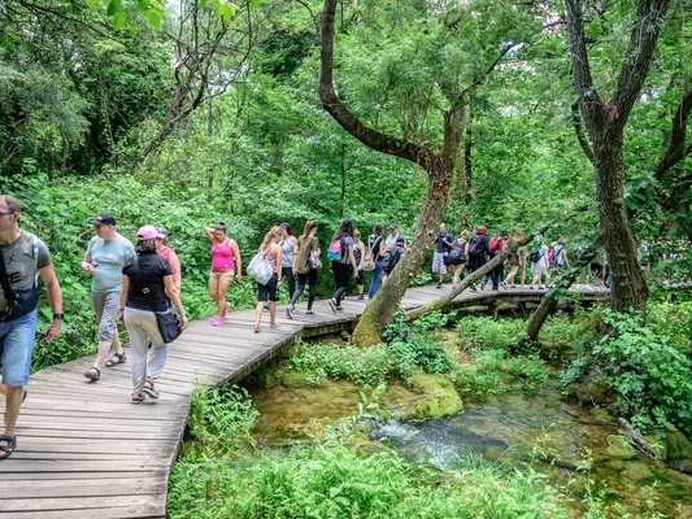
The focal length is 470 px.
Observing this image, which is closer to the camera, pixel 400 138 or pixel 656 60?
pixel 656 60

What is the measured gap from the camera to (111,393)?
17.9 feet

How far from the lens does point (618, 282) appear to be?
320 inches

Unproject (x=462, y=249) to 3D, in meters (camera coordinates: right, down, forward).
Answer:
(3.63, -0.30, 14.77)

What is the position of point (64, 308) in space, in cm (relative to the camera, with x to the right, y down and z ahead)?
(-443, 77, 734)

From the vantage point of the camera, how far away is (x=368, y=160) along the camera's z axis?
14.5m

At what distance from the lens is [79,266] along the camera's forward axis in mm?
8132

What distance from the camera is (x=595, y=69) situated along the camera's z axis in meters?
8.44

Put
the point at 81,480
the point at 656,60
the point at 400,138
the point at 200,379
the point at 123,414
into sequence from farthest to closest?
1. the point at 400,138
2. the point at 656,60
3. the point at 200,379
4. the point at 123,414
5. the point at 81,480

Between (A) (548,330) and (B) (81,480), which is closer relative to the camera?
(B) (81,480)

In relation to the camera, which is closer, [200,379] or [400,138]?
[200,379]

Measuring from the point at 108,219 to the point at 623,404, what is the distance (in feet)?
26.9

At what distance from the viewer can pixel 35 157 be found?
41.3 ft

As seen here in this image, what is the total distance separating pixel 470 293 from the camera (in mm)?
15078

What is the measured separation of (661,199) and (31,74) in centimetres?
1238

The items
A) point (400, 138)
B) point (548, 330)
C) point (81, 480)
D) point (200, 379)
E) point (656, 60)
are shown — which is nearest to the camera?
point (81, 480)

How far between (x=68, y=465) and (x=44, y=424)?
2.92ft

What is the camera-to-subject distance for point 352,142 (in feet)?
46.4

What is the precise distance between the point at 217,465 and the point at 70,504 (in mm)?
1251

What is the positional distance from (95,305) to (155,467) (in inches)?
99.9

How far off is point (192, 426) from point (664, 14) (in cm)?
819

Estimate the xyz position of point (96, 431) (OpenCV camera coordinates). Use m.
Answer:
(-2.39, 1.65, 4.47)

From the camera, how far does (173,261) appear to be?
243 inches
